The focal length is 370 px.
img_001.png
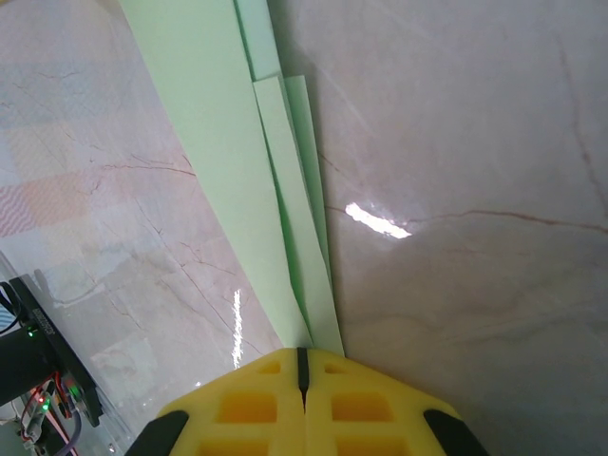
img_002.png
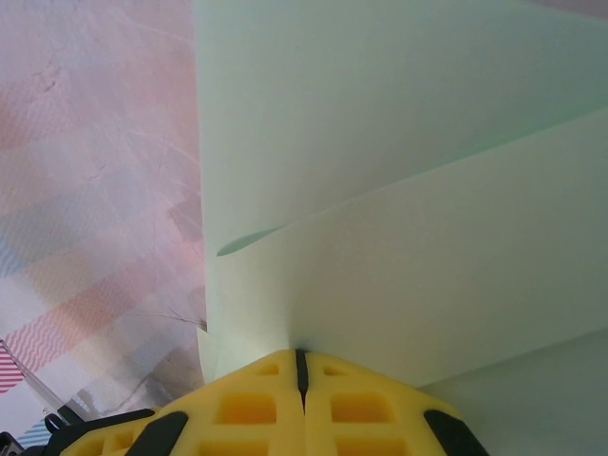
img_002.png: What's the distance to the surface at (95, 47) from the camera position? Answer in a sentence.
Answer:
The camera sees the surface at (95, 47) at a depth of 0.084 m.
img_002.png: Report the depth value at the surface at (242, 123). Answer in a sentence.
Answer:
The camera is separated from the surface at (242, 123) by 0.069 m.
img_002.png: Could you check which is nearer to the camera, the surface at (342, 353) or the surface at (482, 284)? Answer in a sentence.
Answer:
The nearer to the camera, of the surface at (342, 353) and the surface at (482, 284), is the surface at (482, 284).
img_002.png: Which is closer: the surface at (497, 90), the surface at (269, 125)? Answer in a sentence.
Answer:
Of the surface at (497, 90) and the surface at (269, 125), the one in front from the camera's view is the surface at (497, 90).
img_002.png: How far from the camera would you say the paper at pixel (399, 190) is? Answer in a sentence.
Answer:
The camera's distance to the paper at pixel (399, 190) comes out to 0.057 m.
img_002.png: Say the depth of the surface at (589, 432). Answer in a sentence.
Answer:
Relative to the camera, the surface at (589, 432) sits at a depth of 0.057 m.
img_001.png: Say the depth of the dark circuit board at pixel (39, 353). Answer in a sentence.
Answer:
The z-distance from the camera to the dark circuit board at pixel (39, 353) is 0.366 m.
